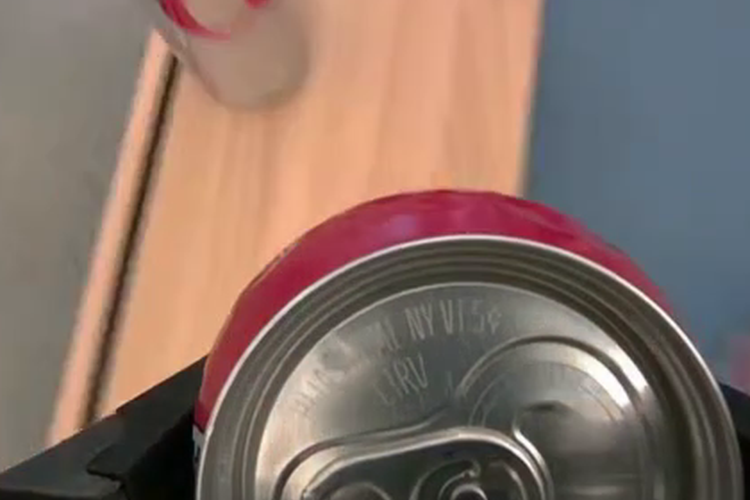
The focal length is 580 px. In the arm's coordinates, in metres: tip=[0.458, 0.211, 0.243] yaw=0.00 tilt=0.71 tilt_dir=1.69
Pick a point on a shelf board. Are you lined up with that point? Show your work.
Shelf board: at (374, 104)
Going straight down, the gripper lands at: (432, 372)
Error right in the image ≈ -0.030 m
Error up in the image ≈ 0.184 m
Image right, in the arm's axes = (cos(yaw), sin(yaw)) = (cos(0.00), sin(0.00)) = (1.000, 0.000)
Image up, in the arm's axes = (-sin(yaw), cos(yaw)) = (0.000, 1.000)
Move = error right × image right + error up × image up = -0.030 × (1.000, 0.000) + 0.184 × (0.000, 1.000) = (-0.030, 0.184) m
Target = tip + move = (0.458, 0.211) + (-0.030, 0.184) = (0.428, 0.395) m
Distance to move = √((-0.030)² + 0.184²) = 0.186 m
Lined up (within 0.02 m)? 0.186 ≥ 0.02, so no
